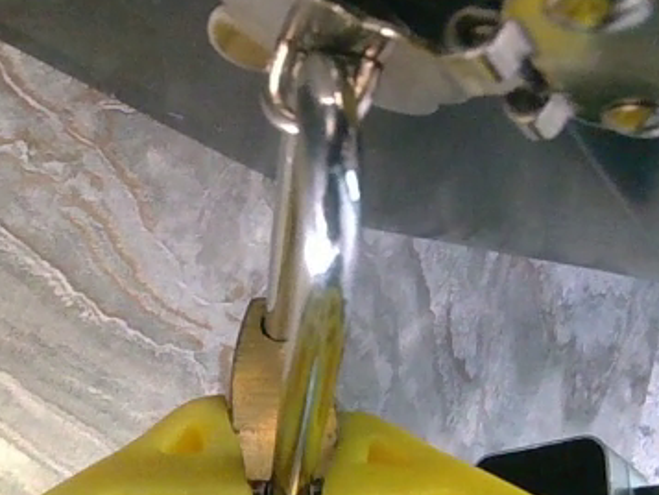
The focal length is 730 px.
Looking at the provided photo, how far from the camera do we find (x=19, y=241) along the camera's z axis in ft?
0.324

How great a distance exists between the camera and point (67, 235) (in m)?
0.105

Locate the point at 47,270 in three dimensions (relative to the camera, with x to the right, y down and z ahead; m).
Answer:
(-0.041, 0.003, 0.104)

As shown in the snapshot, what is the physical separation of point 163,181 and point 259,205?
1.04 inches

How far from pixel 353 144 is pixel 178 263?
7.2 centimetres

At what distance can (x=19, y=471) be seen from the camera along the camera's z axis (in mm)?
106

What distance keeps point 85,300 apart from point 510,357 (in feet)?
0.681

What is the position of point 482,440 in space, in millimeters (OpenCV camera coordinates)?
(56, 70, 277)

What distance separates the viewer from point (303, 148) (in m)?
0.062

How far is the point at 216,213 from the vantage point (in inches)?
5.19

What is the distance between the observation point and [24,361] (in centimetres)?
10.3

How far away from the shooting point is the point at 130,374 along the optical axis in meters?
0.121

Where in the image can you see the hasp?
(449, 67)

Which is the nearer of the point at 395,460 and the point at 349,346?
the point at 395,460

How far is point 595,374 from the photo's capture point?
412 millimetres

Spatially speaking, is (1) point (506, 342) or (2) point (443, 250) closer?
(2) point (443, 250)

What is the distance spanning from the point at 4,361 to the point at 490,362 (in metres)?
0.199

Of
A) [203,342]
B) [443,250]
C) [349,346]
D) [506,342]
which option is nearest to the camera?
[203,342]

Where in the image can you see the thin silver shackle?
[309, 226]
